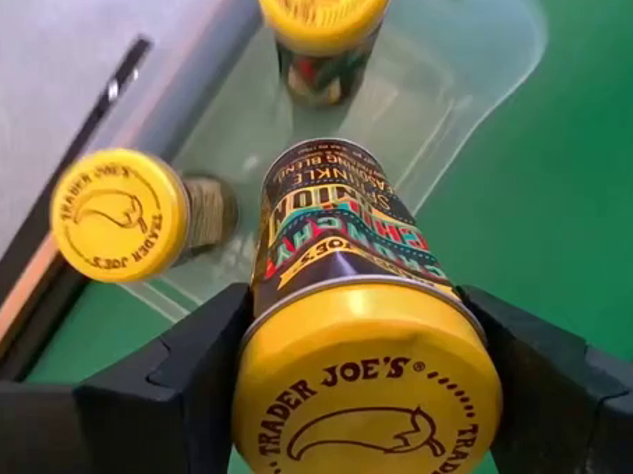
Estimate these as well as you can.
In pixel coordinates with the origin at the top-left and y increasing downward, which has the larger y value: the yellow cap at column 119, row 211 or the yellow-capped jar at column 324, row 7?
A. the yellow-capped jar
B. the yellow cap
B
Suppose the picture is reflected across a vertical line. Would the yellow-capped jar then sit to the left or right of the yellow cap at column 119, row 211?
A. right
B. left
B
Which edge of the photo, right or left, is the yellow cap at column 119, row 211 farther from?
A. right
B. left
A
